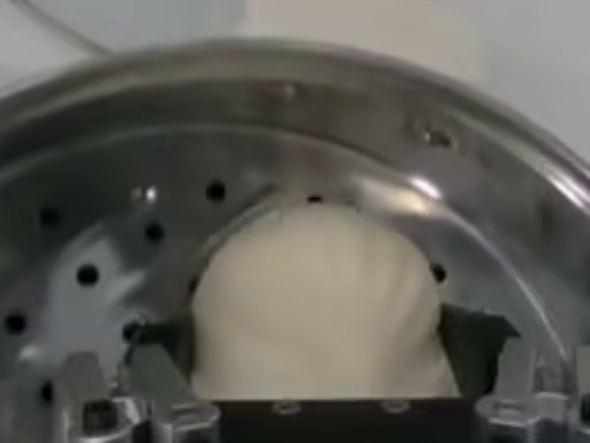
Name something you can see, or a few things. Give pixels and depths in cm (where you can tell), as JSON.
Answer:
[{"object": "steamer", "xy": [581, 226], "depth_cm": 24.2}, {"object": "cream card", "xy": [352, 8]}]

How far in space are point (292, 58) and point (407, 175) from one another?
0.057m

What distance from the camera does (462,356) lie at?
0.708 ft

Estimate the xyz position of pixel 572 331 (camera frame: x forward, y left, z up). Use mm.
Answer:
(259, -93, -36)

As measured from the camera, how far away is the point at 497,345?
0.208m

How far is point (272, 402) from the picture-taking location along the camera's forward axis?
16.8 cm

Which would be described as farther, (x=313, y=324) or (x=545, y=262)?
(x=545, y=262)

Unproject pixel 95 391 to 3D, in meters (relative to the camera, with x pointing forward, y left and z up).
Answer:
(0.167, 0.043, -0.036)

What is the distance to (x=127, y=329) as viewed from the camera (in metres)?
0.260

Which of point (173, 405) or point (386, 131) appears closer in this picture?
point (173, 405)

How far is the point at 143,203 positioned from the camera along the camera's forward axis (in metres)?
0.252

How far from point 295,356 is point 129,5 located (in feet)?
0.826

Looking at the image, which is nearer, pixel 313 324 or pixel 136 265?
pixel 313 324

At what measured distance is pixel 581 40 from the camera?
475 mm

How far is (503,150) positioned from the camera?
23.7 centimetres

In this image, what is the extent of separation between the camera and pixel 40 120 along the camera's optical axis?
8.68 inches

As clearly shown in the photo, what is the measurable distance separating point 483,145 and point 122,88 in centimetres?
11.2
